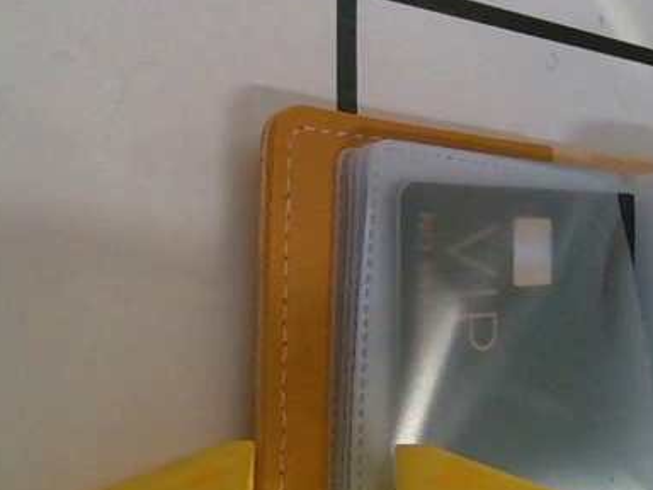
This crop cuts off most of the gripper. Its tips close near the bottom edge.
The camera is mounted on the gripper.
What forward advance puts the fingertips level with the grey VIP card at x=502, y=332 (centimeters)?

approx. 2.7 cm

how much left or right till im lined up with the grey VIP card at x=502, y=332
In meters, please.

0.031 m to the right

